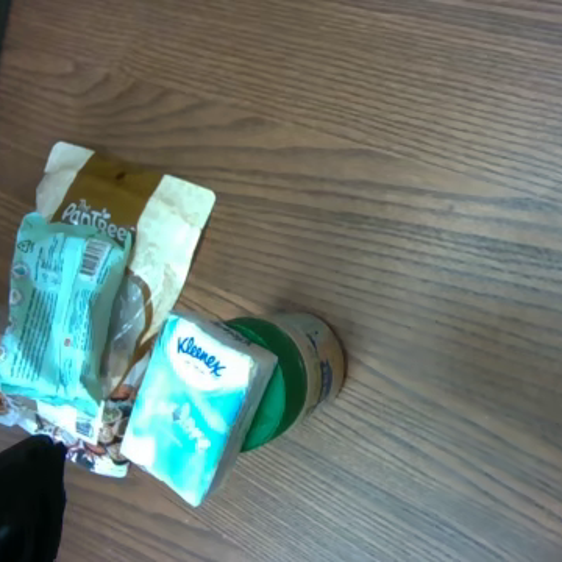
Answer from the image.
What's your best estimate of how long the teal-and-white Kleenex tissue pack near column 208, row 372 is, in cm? 7.6 centimetres
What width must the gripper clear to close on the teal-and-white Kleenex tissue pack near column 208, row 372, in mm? 54 millimetres
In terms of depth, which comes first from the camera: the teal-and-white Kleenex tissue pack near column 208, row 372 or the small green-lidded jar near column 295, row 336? the teal-and-white Kleenex tissue pack
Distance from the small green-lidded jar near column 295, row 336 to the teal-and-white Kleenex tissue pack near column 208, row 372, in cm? 6.0 centimetres
